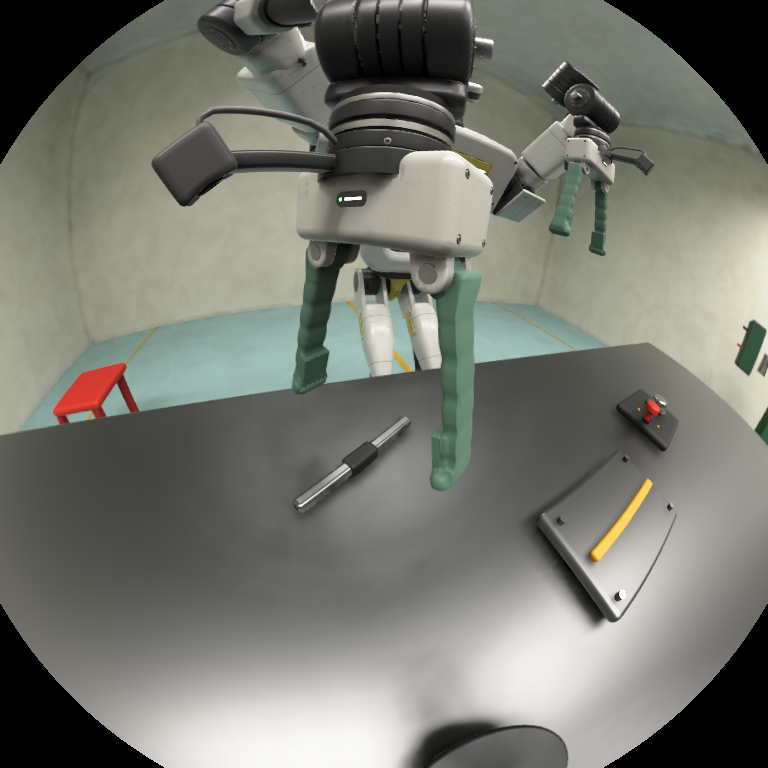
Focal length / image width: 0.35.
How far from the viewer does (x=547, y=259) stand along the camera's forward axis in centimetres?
429.0

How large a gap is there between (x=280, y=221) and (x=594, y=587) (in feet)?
11.525

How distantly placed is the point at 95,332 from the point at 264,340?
9.642 feet

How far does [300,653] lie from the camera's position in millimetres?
97

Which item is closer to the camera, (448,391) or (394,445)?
(448,391)

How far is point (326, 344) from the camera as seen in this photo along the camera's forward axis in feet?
7.698

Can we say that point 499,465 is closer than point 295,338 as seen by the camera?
Yes

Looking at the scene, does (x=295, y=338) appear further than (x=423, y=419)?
Yes

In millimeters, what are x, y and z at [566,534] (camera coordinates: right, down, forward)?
(147, 121, 155)

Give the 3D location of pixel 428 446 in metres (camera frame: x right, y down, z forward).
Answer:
(0.045, 0.064, 0.264)

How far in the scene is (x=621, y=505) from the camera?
169mm

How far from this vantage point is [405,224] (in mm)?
90

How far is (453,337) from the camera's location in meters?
0.112

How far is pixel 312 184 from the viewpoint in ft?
0.354

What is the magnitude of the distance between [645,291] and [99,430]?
5.297 metres

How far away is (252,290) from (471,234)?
3.472 metres

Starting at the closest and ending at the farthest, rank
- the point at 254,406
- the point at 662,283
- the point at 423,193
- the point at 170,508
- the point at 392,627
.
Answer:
the point at 423,193 → the point at 392,627 → the point at 170,508 → the point at 254,406 → the point at 662,283

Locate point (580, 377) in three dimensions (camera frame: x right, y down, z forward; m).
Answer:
(0.390, -0.013, 0.430)

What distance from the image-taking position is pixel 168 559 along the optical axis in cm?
12.5

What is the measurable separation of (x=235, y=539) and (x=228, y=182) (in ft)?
11.462

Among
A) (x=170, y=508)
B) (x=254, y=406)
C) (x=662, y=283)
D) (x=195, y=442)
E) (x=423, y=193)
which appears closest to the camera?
(x=423, y=193)

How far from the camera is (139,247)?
6.385ft

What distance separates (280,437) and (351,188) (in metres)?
0.232
